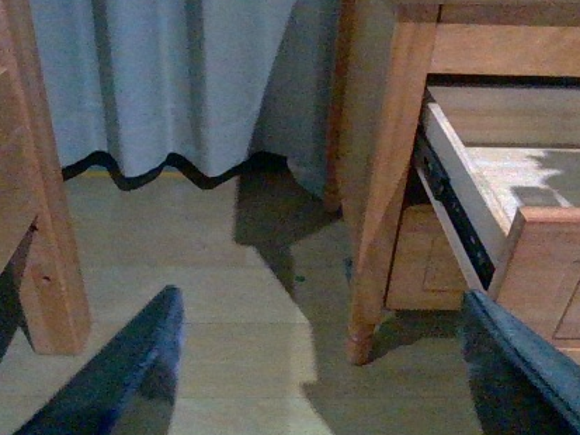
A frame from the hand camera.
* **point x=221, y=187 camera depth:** 1098 millimetres
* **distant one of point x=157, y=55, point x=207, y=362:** point x=157, y=55
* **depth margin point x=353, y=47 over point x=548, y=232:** 420 millimetres
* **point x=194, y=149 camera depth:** 1064 millimetres
